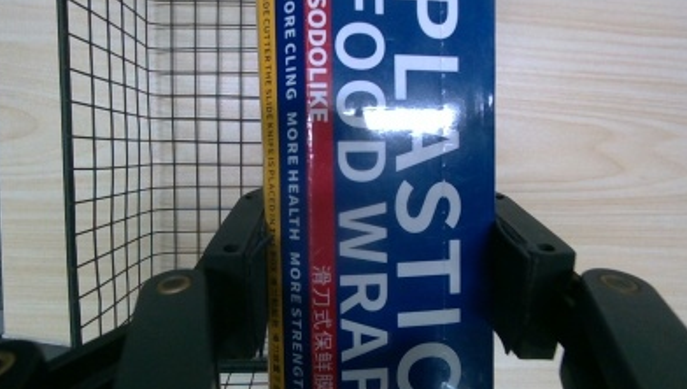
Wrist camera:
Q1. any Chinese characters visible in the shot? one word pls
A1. Yes

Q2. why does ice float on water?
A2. Ice floats because water expands as it freezes, making ice less dense than liquid water.

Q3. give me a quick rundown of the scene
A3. A black two-finger gripper has a mostly blue box of plastic food wrap between its jaws. Behind it on the left is a black wire basket, and the surface below is light wood grain.

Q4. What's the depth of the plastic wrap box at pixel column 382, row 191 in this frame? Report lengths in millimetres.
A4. Roughly 79 mm from the viewpoint.

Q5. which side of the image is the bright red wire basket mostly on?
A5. The wire basket is black, not red, and it's mostly on the left side.

